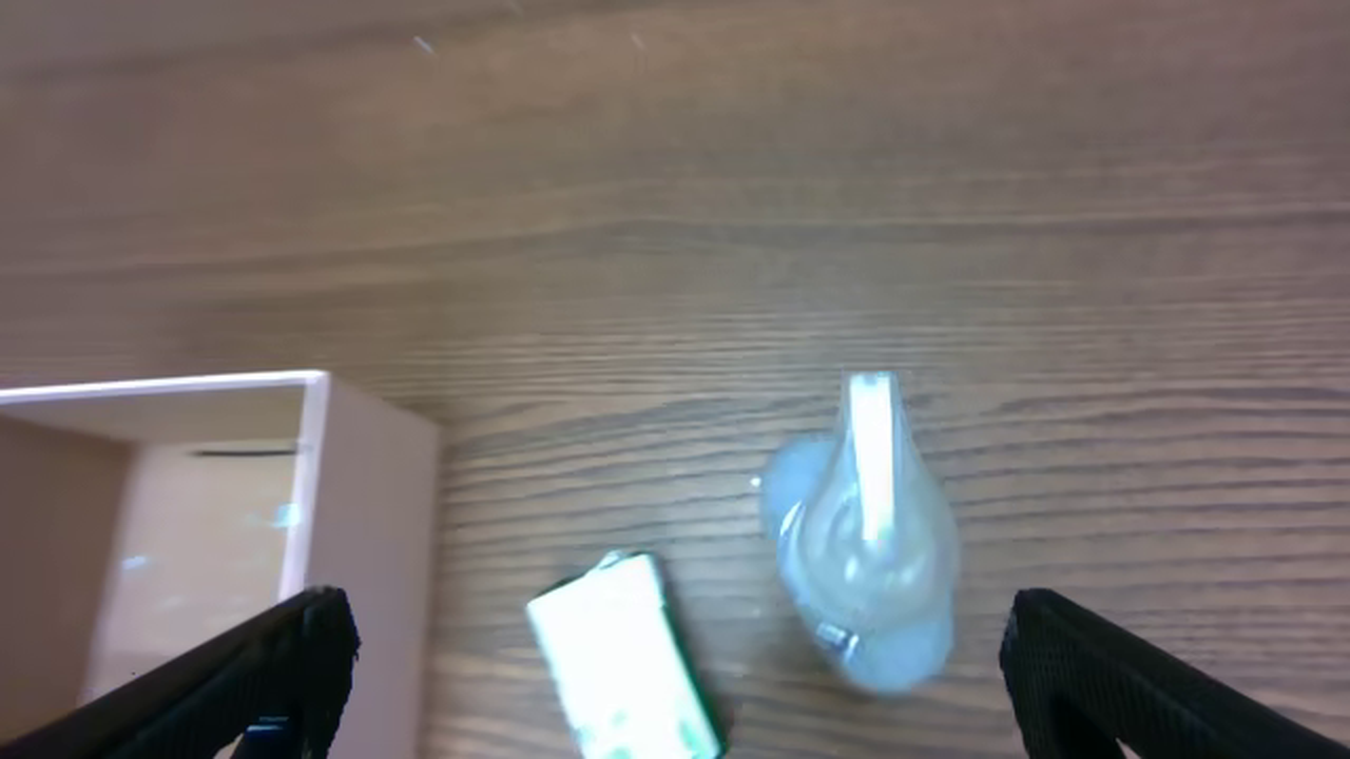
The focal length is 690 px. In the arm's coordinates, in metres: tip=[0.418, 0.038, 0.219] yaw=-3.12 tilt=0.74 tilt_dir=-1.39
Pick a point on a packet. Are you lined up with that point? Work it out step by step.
Packet: at (629, 658)
Where the gripper would land if it went straight down: (743, 599)
Gap right in the picture ≈ -0.046 m
Gap up in the picture ≈ -0.023 m
Picture right, in the arm's axes = (cos(yaw), sin(yaw)) = (cos(-3.12), sin(-3.12)) = (-1.000, -0.022)
Picture up, in the arm's axes = (-sin(yaw), cos(yaw)) = (0.022, -1.000)
Move = gap right × picture right + gap up × picture up = -0.046 × (-1.000, -0.022) + (-0.023) × (0.022, -1.000) = (0.045, 0.024) m
Goal = tip + move = (0.418, 0.038) + (0.045, 0.024) = (0.463, 0.062) m
Length of the move = √(0.045² + 0.024²) = 0.051 m
Lined up (within 0.02 m)? 0.051 ≥ 0.02, so no
